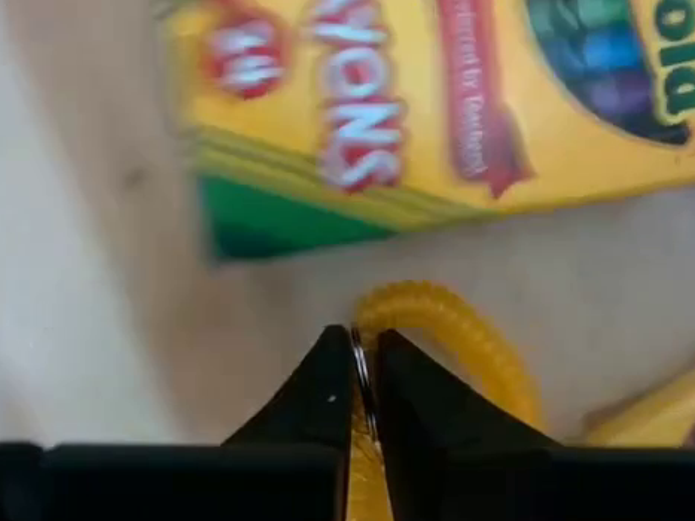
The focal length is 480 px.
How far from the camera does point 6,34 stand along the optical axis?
0.115 metres

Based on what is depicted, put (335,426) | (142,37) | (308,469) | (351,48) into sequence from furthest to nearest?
(142,37)
(351,48)
(335,426)
(308,469)

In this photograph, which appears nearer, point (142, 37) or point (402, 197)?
point (402, 197)

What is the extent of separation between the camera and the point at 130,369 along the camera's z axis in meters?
0.118

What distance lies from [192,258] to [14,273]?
4.7 cm

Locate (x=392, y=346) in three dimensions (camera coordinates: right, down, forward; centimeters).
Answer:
(0.8, 1.6, 9.3)

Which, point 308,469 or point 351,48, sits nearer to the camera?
point 308,469

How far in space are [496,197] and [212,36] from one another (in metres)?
0.059

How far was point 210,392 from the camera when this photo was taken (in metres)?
0.118

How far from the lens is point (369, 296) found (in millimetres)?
116

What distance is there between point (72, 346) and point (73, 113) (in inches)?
2.30

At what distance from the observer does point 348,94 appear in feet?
0.285

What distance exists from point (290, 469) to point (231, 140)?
6.7cm

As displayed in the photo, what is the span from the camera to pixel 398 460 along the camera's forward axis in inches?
3.13

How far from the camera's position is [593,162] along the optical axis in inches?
3.43

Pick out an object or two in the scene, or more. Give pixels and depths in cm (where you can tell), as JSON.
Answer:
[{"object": "yellow band", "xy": [459, 341]}, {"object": "crayon box", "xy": [465, 97], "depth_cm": 8.7}]

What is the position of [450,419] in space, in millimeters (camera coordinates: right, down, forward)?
(14, 21, 65)

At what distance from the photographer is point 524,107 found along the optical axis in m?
0.087
